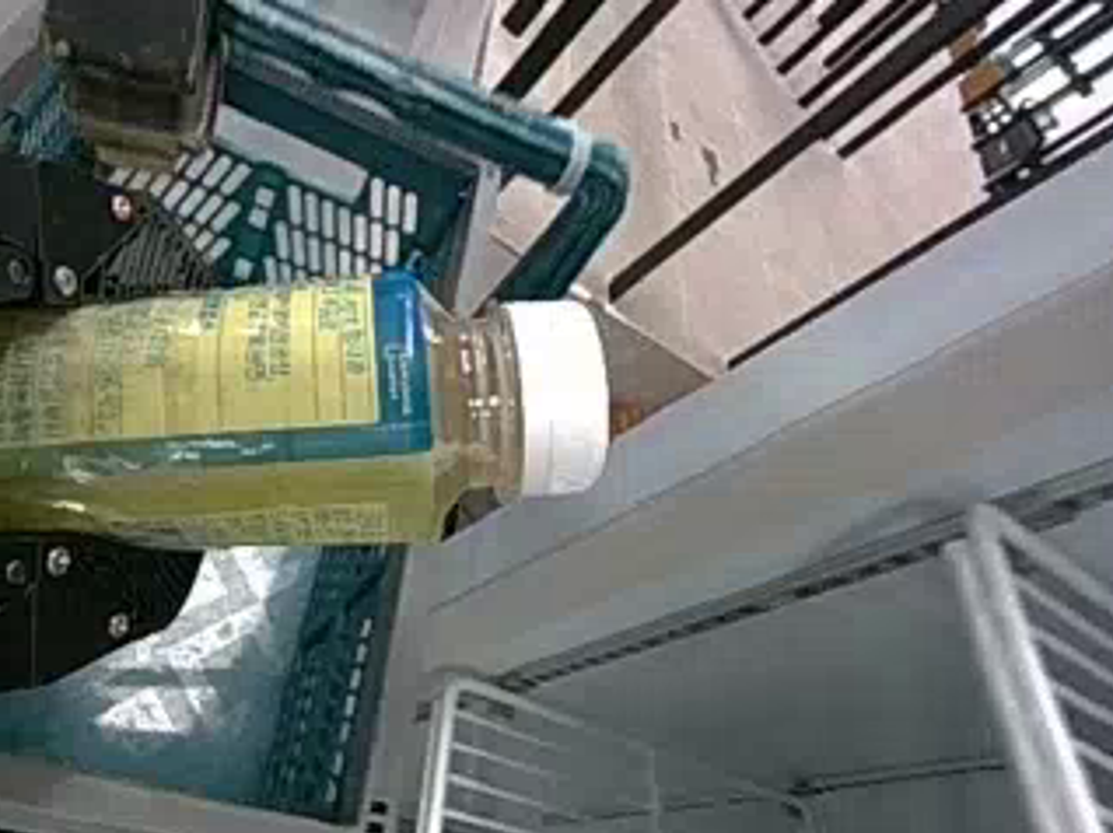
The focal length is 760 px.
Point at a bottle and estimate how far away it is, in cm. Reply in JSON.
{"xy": [260, 414], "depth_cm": 13.4}
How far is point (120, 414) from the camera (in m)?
0.134
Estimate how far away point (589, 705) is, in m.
0.469
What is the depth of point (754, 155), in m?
1.986
